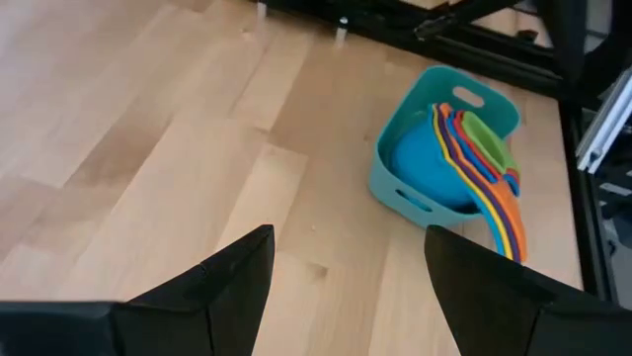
<question>Give the depth of the teal basket near column 410, row 193 relative to the camera. I need it in inches. Format: JSON</question>
<answer>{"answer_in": 10.5}</answer>
<question>What's the range from the camera to the spot at column 153, row 207 in inches? Format: JSON</question>
<answer>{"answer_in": 10.9}</answer>
<question>need distance the measuring cups near column 464, row 148 to the teal basket near column 410, row 193
I need it in inches. Format: JSON</question>
<answer>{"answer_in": 2.2}</answer>
<question>Is the measuring cups near column 464, row 148 set back farther from the camera than the spot at column 573, row 255? Format: JSON</question>
<answer>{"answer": false}</answer>
<question>How much is the distance from the spot at column 594, row 70 to the spot at column 196, row 215 in inches? Format: JSON</question>
<answer>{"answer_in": 18.9}</answer>
